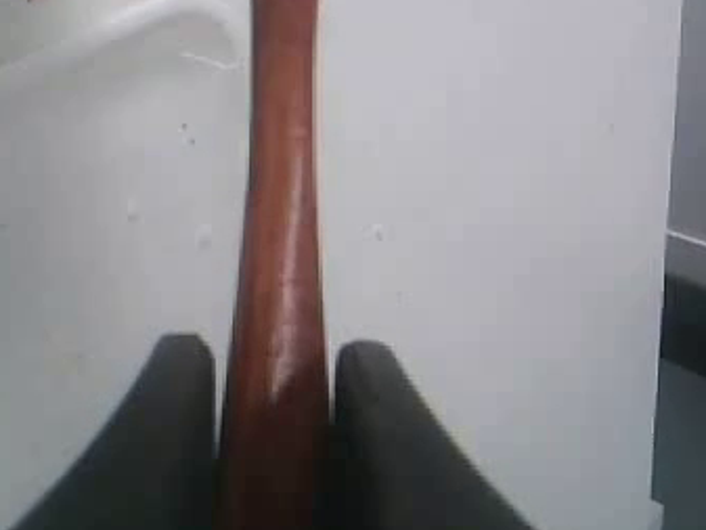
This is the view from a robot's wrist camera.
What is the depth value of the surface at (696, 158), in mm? around 1108mm
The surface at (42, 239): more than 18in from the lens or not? nope
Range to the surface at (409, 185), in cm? around 41.4cm
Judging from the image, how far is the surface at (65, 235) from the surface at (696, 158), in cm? around 94.2cm
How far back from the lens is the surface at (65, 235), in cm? around 28.1cm
